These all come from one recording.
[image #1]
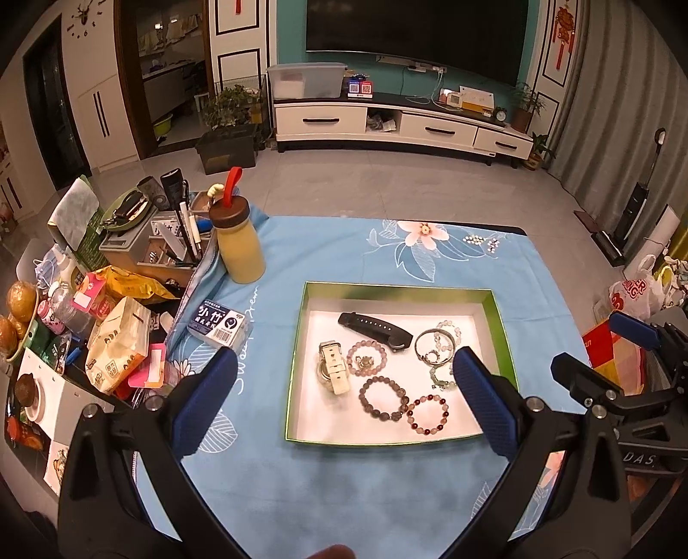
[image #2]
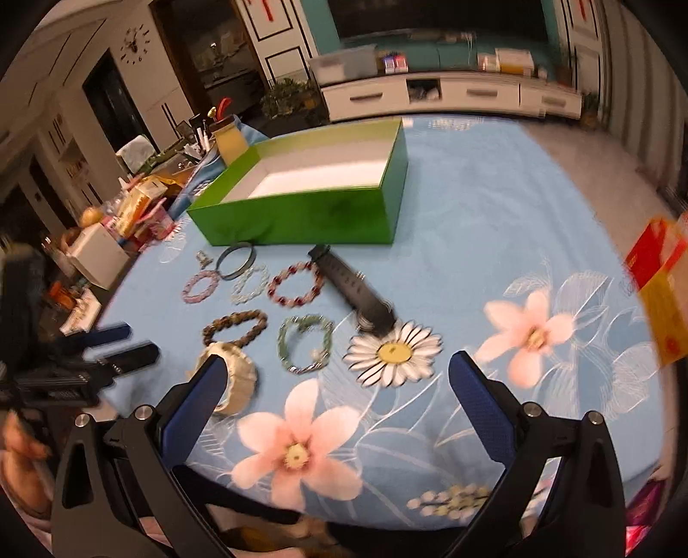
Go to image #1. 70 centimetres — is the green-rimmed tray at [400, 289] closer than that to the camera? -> yes
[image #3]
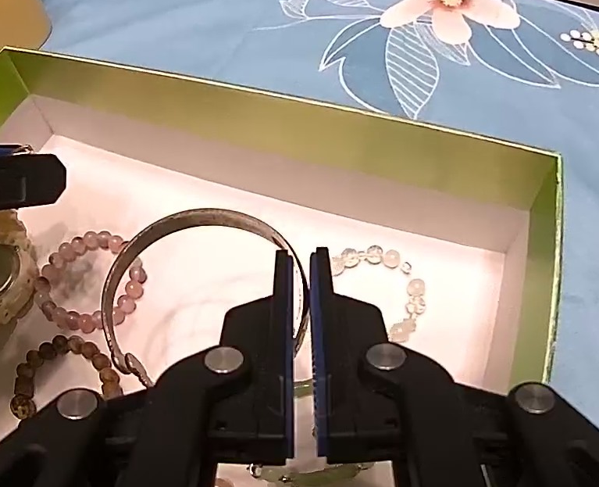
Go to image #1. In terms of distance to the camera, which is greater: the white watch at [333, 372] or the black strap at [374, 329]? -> the black strap
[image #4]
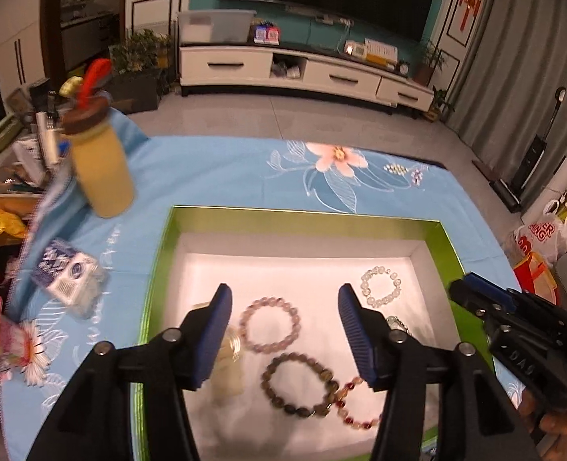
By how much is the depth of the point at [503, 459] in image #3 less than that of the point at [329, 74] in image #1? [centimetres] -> 122.8 centimetres
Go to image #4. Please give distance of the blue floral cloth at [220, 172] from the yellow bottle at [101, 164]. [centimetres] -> 16.7 centimetres
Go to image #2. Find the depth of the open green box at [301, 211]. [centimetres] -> 26.8 centimetres
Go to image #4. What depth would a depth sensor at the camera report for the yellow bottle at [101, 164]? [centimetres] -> 20.9 centimetres
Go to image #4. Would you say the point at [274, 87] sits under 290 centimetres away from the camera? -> yes
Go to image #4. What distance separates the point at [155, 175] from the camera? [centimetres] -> 31.2 centimetres
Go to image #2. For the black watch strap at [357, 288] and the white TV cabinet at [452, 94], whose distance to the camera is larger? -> the white TV cabinet
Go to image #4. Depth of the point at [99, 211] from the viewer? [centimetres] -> 24.7 centimetres
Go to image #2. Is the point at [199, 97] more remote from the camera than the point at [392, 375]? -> yes
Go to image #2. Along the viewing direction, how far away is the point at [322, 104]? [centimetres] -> 173.4 centimetres
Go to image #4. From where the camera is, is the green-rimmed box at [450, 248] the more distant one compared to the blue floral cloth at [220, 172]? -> no
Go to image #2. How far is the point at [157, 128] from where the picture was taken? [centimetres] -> 213.7 centimetres
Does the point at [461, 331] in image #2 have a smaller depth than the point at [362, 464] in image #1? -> yes
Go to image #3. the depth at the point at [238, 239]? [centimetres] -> 22.8 centimetres
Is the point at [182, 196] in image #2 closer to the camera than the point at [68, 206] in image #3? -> no
